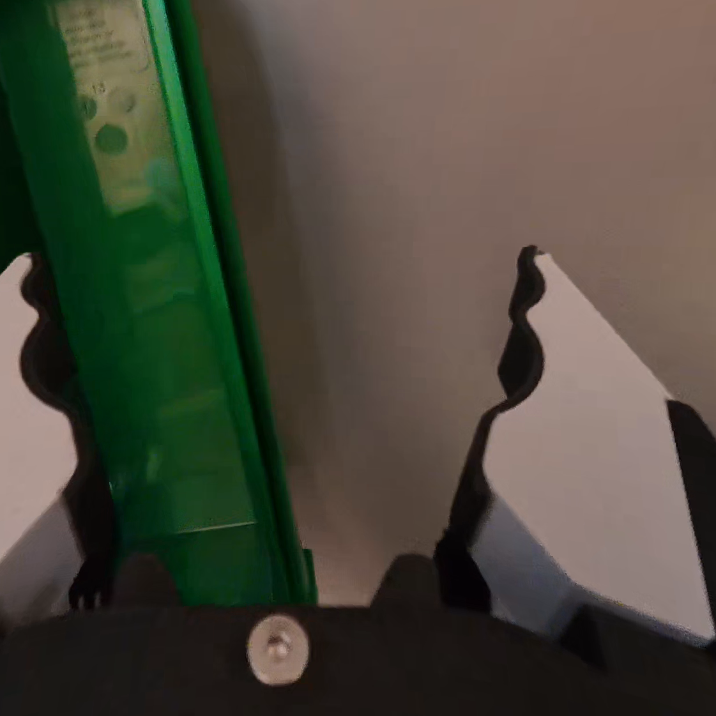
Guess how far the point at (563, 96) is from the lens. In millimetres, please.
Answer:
225 mm
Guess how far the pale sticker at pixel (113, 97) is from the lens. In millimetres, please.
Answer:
189 mm
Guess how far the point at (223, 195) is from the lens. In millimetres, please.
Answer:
125 mm
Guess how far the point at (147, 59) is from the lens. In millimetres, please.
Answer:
186 mm
